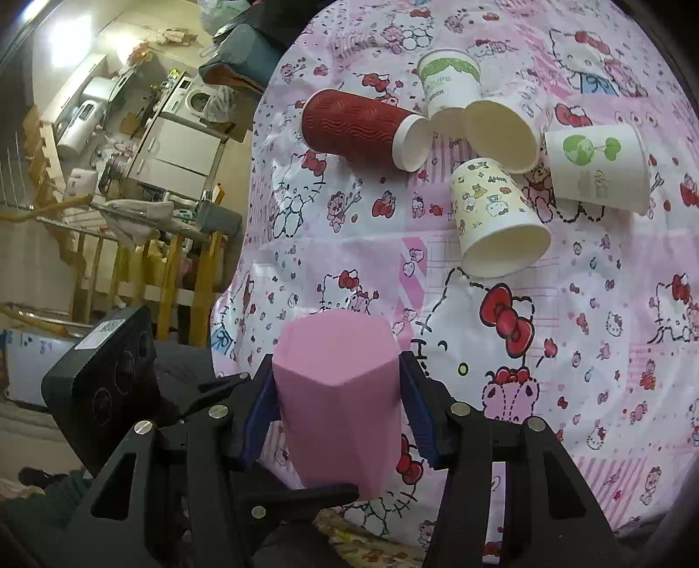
The surface at [226, 326] and the surface at [489, 303] are 36.4 cm apart.
The direct distance between the surface at [523, 386] and the surface at [237, 320] works out to 37.5 cm.
From the viewpoint of this photo, the surface at [237, 320] is 39.0 cm away.
Looking through the camera, the surface at [232, 466] is about 6.3 cm away.
From the lens, the surface at [489, 303] is about 18.5 cm away.
